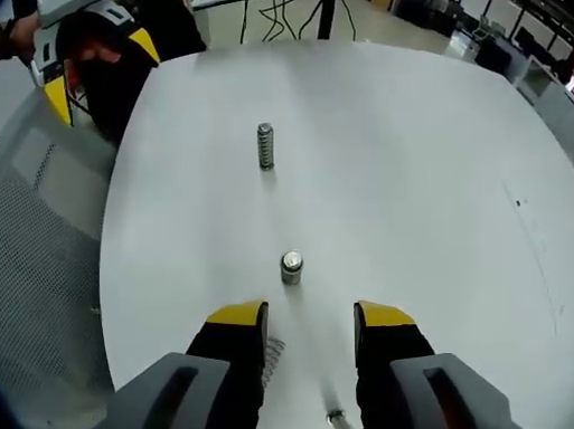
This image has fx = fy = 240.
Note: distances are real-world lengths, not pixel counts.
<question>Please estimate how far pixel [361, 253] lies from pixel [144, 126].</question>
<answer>About 34cm.</answer>
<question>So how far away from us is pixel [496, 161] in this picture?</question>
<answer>About 28cm.</answer>
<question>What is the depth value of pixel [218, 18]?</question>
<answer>About 233cm.</answer>
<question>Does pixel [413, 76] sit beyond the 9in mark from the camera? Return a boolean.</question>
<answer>True</answer>
